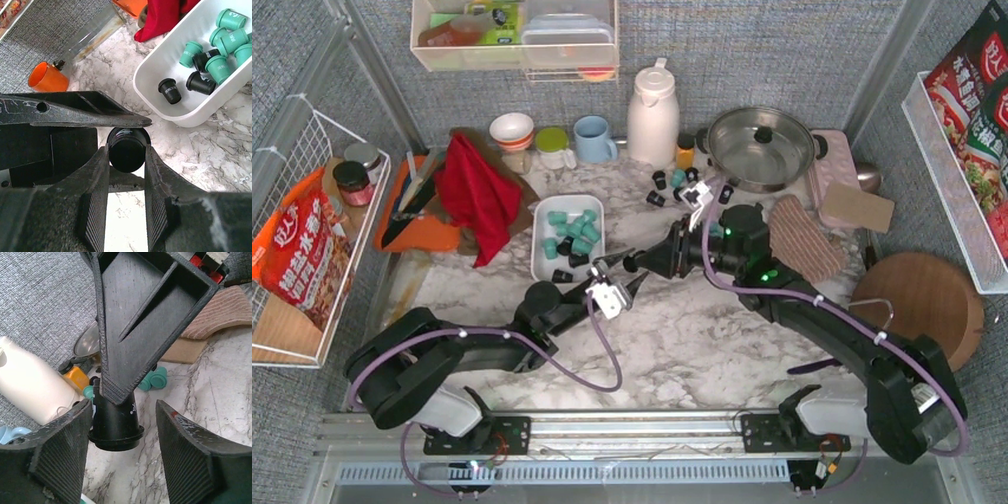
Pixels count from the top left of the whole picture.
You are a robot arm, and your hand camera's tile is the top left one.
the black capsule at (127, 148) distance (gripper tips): 1 centimetre
